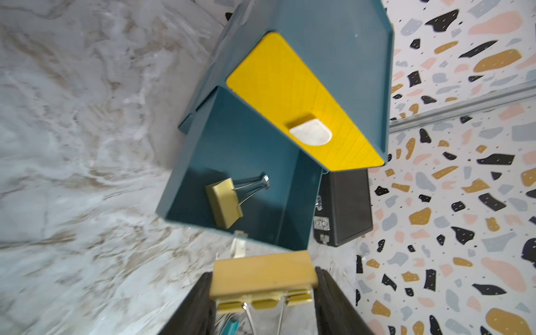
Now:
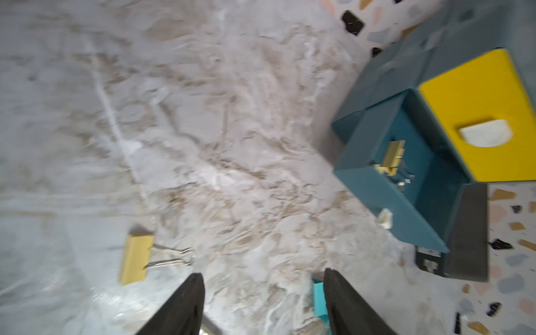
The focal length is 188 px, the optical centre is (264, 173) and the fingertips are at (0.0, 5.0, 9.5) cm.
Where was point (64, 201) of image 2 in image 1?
out of view
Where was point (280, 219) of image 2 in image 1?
[122, 279]
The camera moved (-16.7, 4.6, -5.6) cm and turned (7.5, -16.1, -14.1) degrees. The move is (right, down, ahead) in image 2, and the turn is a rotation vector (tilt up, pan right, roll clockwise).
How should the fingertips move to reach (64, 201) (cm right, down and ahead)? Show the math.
In image 1: out of view, so can't triangulate
Depth ≈ 20.9 cm
Right of the camera ≈ -22.3 cm
Down from the camera ≈ 2.9 cm
From the fingertips = (right, down, depth) - fingertips = (-22.3, 2.9, 20.9) - (0.0, 5.0, 9.5) = (-22.3, -2.1, 11.4) cm
Is that point where the fingertips would close? no
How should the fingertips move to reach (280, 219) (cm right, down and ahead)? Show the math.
In image 1: (122, 279)
Lens distortion: small
Without the rotation = (122, 279) rotated by (-7.5, 16.1, 14.1) degrees = (165, 263)
Parallax in x = 165 - 280 = -115 px
Pixels from centre = 165 - 264 = -99 px
Depth = (focal length × move right - pixels from centre × move ahead) / parallax = (188 × (-16.7) - (-99) × (-5.6)) / (-115) = (-3139.6 - 554.4) / (-115) = -3694 / (-115) = 32.1 cm
Right of the camera ≈ 2.9 cm
Down from the camera ≈ 7.2 cm
From the fingertips = (right, down, depth) - fingertips = (2.9, 7.2, 32.1) - (0.0, 5.0, 9.5) = (2.9, 2.2, 22.6) cm
Is that point where the fingertips would close? no
